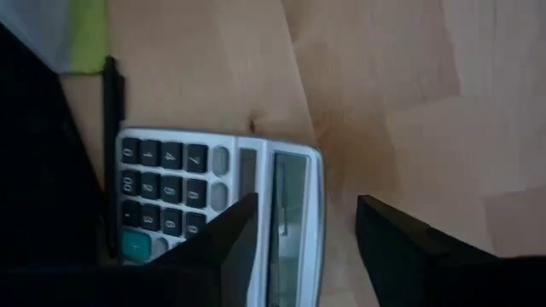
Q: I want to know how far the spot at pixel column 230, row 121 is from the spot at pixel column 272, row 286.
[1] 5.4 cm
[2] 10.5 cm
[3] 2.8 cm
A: [2] 10.5 cm
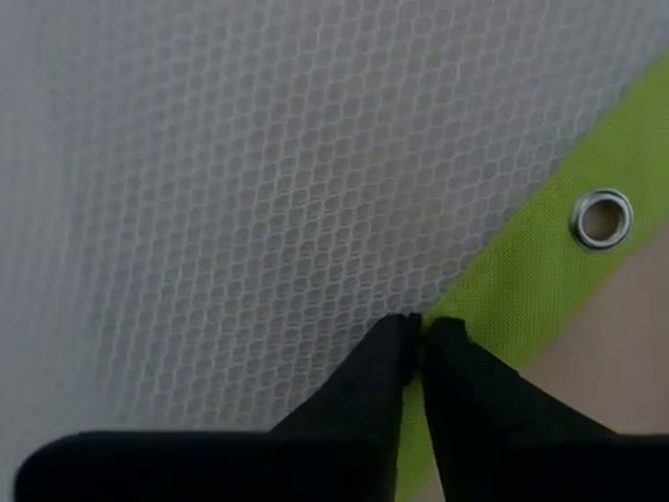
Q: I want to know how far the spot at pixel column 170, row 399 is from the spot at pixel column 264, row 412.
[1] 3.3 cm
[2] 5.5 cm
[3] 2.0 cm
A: [3] 2.0 cm
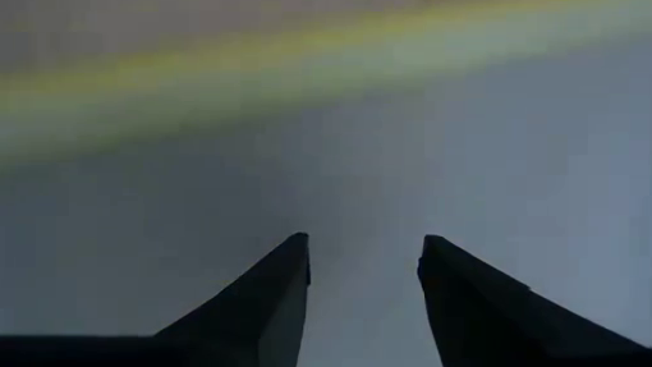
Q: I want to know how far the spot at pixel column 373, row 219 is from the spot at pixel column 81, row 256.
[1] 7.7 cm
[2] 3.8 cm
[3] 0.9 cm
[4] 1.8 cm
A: [1] 7.7 cm
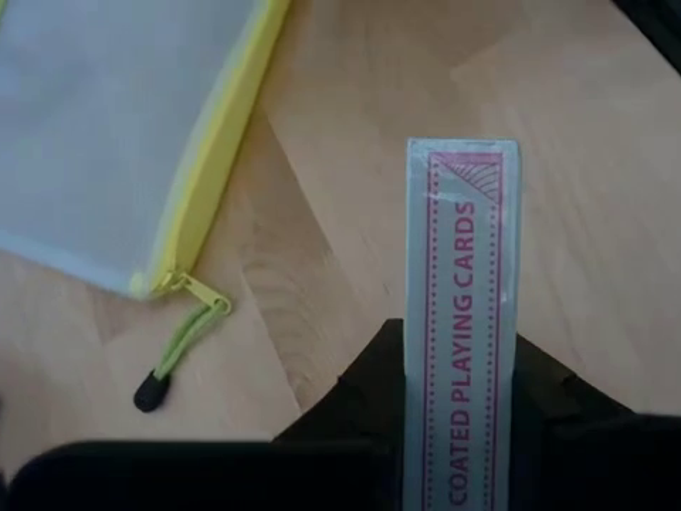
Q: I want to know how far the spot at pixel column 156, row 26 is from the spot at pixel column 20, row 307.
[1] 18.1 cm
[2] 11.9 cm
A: [1] 18.1 cm
